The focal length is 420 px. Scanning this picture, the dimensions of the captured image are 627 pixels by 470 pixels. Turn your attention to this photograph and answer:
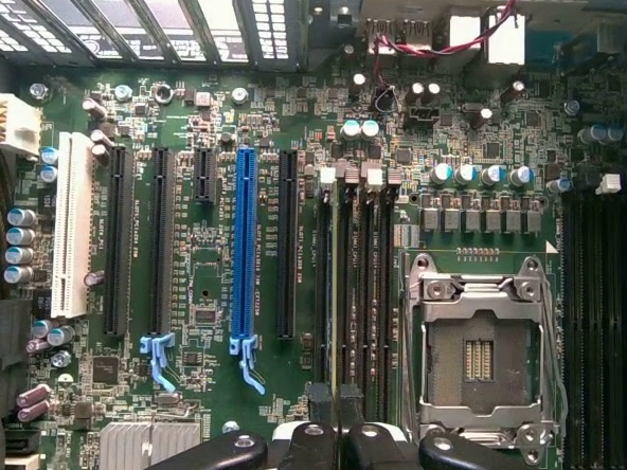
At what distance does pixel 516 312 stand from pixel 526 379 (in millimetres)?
35

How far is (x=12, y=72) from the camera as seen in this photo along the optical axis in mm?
207

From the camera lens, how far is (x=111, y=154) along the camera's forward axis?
199mm

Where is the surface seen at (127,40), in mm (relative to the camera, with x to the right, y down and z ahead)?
(-84, -88, 188)

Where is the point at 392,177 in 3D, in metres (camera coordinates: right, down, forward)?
(0.036, -0.027, 0.192)

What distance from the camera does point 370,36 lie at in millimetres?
198

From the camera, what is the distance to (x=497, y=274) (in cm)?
20.9

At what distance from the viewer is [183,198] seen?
20.8 cm

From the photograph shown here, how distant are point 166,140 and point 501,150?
170 millimetres

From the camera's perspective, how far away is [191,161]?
0.209 m

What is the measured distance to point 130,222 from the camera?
0.674 ft

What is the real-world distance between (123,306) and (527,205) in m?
0.207

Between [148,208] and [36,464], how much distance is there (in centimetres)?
13.3

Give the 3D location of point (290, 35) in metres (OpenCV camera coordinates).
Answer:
(-0.010, -0.085, 0.178)

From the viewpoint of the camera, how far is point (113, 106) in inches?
8.23

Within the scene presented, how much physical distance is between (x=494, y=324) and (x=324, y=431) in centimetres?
13.7

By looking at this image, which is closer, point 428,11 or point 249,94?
point 428,11

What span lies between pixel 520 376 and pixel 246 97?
19.5 centimetres

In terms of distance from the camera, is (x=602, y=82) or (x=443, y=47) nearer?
(x=443, y=47)

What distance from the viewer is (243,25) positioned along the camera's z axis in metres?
0.170

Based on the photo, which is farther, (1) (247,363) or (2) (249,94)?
(2) (249,94)
